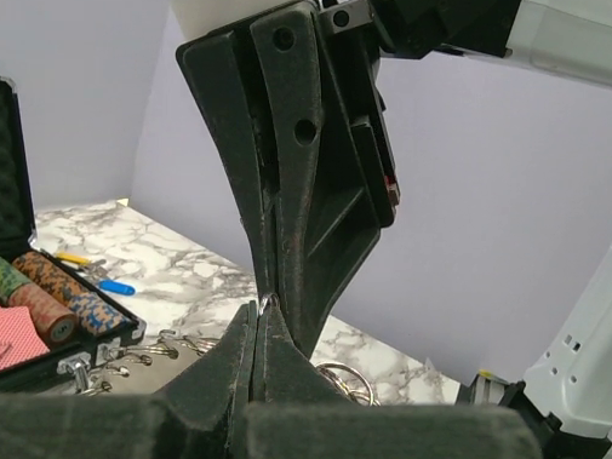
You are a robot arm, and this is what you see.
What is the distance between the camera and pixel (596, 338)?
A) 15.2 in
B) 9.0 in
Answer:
A
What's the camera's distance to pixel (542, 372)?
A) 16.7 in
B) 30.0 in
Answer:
A
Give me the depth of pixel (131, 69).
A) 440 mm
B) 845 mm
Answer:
B
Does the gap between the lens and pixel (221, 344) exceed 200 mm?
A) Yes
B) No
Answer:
B
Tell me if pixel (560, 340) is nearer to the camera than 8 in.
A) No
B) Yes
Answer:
A
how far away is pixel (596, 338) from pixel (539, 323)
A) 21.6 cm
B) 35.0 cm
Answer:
B
